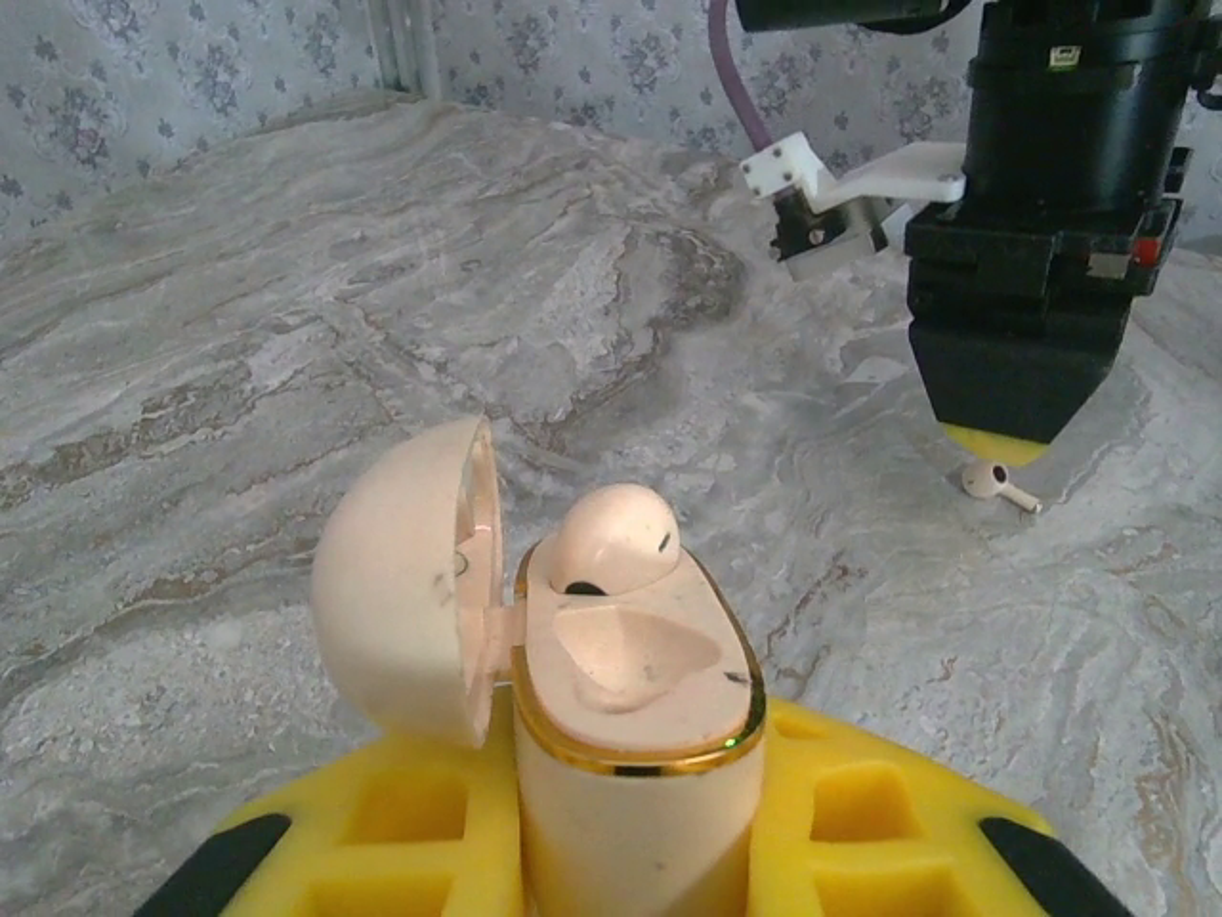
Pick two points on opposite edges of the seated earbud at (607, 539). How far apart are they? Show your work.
Actual size: about 1.2 cm
Opposite edges: (556, 539), (678, 539)
Apparent size = 678 - 556 = 122 px
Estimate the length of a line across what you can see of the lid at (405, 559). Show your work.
Actual size: about 2.5 cm
Opposite edges: (396, 448), (421, 734)
Apparent size = sqrt((421 - 396)^2 + (734 - 448)^2) = 287 px
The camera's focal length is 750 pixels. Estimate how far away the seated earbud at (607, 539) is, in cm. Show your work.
Depth = focal length * actual size / apparent size = 750 * 1.2 / 122 = 7.4 cm
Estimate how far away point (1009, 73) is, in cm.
19.2
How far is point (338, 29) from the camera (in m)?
0.643
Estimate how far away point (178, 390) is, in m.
0.347
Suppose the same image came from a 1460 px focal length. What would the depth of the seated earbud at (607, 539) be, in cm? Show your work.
Depth = focal length * actual size / apparent size = 1460 * 1.2 / 122 = 14.4 cm
